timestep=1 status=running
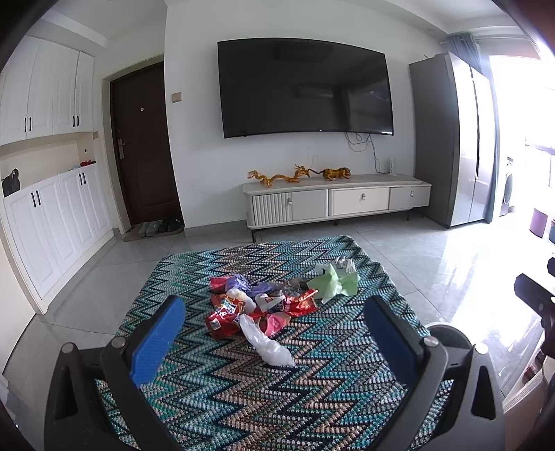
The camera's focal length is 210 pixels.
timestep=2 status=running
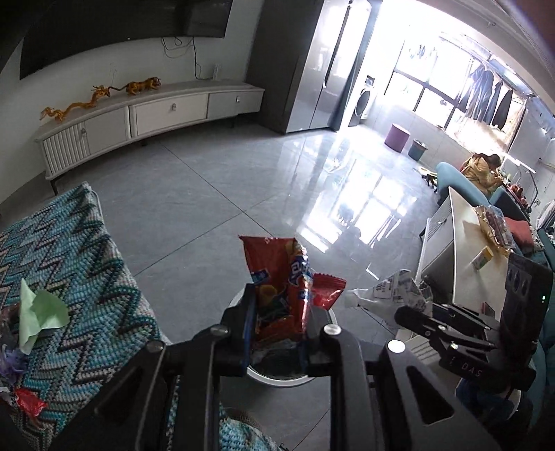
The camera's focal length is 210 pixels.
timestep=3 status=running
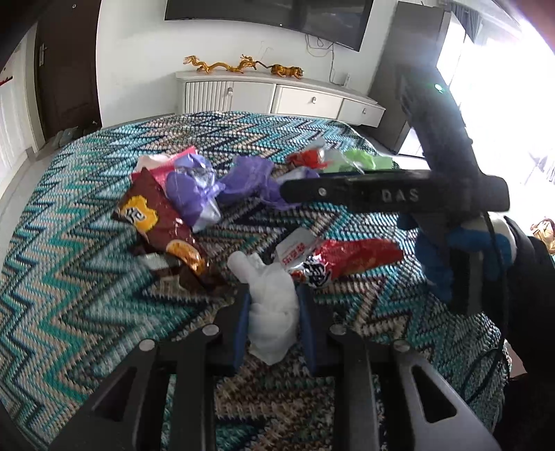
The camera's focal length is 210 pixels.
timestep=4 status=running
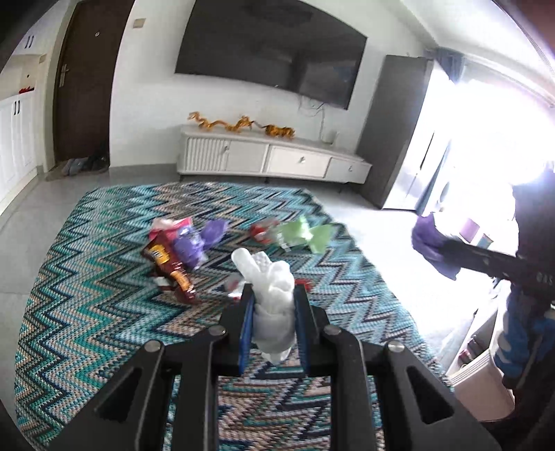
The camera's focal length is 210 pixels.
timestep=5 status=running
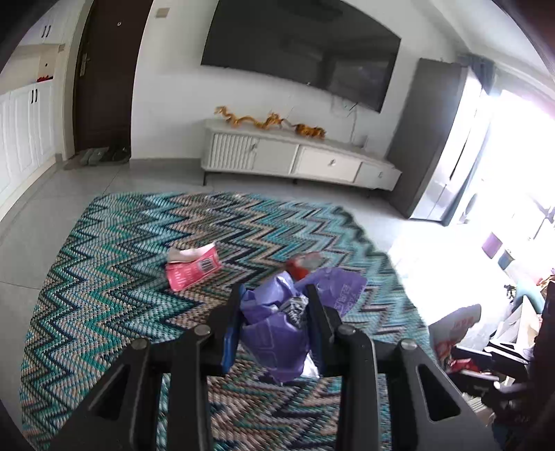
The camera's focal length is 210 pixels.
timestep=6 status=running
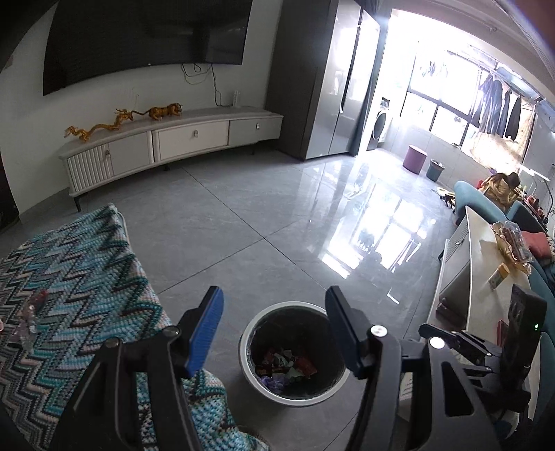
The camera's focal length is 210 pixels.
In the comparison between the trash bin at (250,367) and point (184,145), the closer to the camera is the trash bin at (250,367).
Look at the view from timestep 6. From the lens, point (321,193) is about 149.7cm away.
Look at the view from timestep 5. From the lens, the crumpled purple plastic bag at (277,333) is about 8.8cm away.
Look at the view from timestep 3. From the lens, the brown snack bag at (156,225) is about 11.9cm away.
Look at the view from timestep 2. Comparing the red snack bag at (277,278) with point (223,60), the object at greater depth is point (223,60).
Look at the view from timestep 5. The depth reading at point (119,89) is 124.0cm.
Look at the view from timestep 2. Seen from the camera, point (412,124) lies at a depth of 267.0cm.
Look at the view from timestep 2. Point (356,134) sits 256.0cm from the camera.
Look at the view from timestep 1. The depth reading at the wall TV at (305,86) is 144.4cm.
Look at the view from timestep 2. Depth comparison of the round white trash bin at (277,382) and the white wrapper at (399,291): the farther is the round white trash bin.
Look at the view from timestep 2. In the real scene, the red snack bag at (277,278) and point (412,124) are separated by 392.6cm, point to point.
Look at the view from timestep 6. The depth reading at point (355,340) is 7.4cm.
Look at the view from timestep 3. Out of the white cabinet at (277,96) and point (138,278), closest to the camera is point (138,278).
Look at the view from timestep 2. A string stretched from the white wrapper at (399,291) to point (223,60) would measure 205.9cm.
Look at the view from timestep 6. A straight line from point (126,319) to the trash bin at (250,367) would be 27.1cm long.
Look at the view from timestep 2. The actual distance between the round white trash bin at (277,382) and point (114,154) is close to 160.5cm.
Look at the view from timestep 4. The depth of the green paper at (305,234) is 34.6cm.
